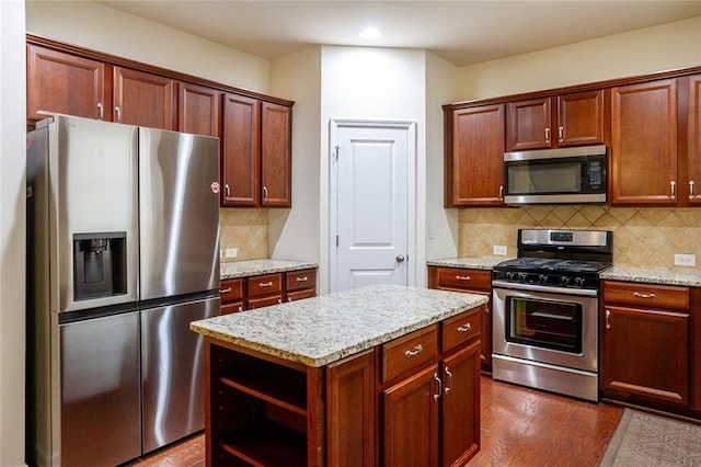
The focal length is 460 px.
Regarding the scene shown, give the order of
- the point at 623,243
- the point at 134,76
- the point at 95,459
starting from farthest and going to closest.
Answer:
the point at 623,243, the point at 134,76, the point at 95,459

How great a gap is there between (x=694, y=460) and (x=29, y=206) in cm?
377

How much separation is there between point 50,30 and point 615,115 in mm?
3939

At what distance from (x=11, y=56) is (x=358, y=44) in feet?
8.20

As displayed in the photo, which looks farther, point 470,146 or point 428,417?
point 470,146

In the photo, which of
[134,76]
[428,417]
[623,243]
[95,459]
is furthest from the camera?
[623,243]

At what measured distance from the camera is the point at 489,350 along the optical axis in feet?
12.2

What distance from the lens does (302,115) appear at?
13.3 feet

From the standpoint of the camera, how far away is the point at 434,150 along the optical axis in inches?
161

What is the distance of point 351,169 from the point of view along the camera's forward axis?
3914 millimetres

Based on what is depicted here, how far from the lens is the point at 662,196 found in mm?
3270

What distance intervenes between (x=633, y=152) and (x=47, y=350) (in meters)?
3.91

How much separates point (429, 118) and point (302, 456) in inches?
121

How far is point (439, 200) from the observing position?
418cm

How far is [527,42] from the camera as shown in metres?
3.84

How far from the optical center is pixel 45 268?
2262 mm

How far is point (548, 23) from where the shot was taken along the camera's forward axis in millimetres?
3467

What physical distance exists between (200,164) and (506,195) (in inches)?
96.9

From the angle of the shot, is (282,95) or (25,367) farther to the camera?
(282,95)

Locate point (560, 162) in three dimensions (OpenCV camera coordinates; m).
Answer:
(1.66, -0.56, 3.63)

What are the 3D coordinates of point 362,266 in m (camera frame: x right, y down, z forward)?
(0.10, 0.29, 3.94)

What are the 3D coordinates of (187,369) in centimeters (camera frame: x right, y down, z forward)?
(-97, 81, 273)
